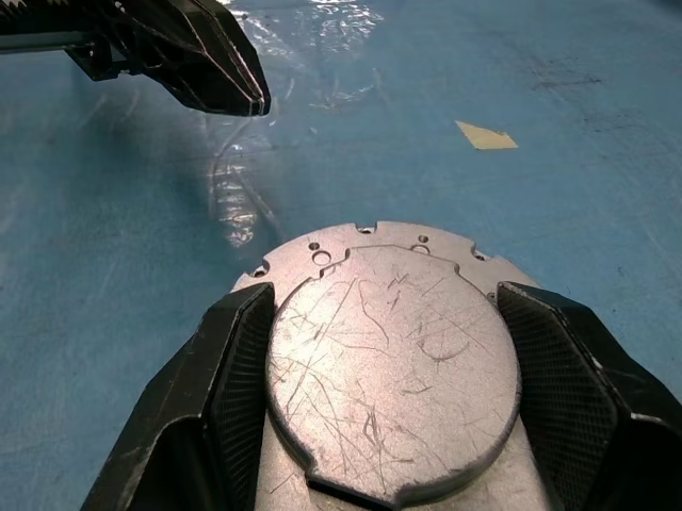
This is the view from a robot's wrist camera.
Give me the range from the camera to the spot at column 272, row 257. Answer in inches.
4.5
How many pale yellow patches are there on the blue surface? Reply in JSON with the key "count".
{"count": 1}
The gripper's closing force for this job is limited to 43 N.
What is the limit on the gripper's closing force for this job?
The closing force is limited to 43 N.
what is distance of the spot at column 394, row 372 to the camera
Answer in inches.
3.3
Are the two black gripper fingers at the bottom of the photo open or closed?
The gripper fingers are open, with a gap between them.
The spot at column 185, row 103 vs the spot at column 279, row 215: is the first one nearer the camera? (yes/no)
Yes
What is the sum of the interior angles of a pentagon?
The interior angles of a pentagon add up to 540 degrees.
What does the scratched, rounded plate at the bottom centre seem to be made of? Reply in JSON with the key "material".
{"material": "metal"}
